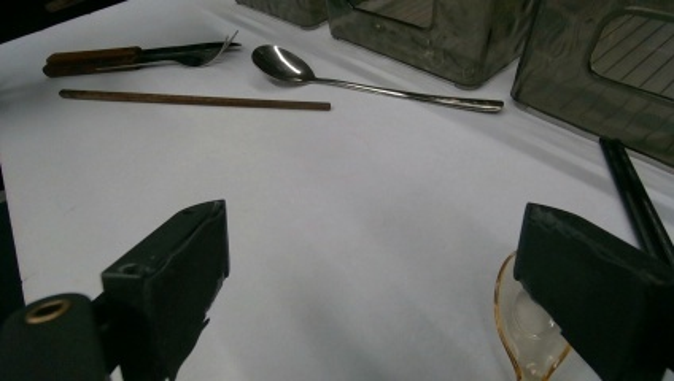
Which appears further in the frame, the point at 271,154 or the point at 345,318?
the point at 271,154

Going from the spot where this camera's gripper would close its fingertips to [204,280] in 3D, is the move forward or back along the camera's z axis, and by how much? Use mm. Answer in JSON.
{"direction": "back", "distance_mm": 38}

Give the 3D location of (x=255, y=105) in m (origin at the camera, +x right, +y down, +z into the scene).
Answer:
(-0.059, -0.062, 0.250)

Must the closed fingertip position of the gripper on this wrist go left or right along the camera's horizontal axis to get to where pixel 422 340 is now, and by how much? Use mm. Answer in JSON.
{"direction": "right", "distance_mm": 23}

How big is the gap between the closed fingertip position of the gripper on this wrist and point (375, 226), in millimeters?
56

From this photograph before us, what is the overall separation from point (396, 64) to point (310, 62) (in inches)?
2.77

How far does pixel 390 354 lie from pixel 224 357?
6.5 centimetres

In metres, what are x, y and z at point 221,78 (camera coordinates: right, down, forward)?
(-0.096, -0.093, 0.287)

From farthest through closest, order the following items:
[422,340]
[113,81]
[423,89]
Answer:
[113,81] > [423,89] > [422,340]

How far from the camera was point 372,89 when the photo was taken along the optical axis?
0.24 metres

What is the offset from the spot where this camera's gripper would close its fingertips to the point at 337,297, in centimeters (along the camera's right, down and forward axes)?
(-0.8, 3.9, 3.3)

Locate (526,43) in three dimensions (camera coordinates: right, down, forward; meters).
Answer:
(0.101, -0.078, 0.182)

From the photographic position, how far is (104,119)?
0.27m

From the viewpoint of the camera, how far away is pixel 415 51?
239mm

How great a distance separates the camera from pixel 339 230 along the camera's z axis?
0.551 ft

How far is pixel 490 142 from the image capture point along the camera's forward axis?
0.19m

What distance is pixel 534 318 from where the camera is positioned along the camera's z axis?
12.8 centimetres

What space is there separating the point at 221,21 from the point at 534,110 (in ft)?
1.07

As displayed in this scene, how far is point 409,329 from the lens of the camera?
0.13 m

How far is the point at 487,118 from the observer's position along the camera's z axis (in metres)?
0.20

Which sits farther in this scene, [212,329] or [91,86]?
[91,86]

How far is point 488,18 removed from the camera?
0.19m

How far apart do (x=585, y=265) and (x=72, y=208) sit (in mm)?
255

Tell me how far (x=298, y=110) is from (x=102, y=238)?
14.1cm

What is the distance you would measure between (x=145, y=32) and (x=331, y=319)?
0.40m

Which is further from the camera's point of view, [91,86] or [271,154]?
[91,86]

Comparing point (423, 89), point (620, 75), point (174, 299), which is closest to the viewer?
point (174, 299)
